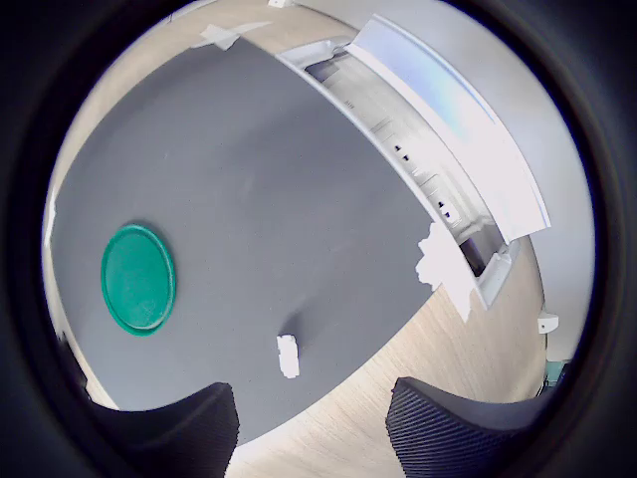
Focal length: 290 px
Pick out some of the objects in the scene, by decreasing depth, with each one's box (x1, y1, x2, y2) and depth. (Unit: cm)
- white tape: [415, 222, 476, 323], 22.4 cm
- gray mat: [52, 40, 431, 442], 19.9 cm
- green round plate: [102, 224, 175, 336], 16.5 cm

